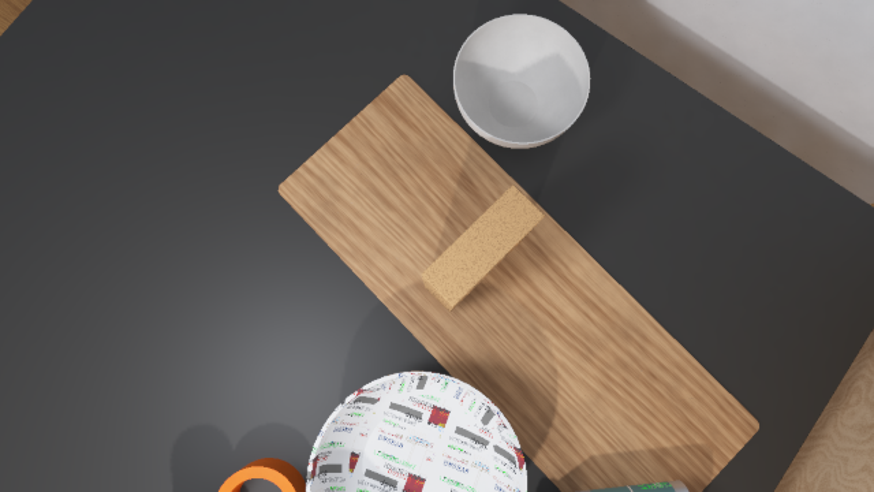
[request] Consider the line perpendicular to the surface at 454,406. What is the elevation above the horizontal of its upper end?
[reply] Roughly 44°
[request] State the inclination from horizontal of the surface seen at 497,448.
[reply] Roughly 57°
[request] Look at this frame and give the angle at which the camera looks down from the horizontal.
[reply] Roughly 82°
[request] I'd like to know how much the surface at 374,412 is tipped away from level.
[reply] Roughly 47°
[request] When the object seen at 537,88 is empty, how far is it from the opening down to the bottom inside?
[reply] Roughly 8.2 cm
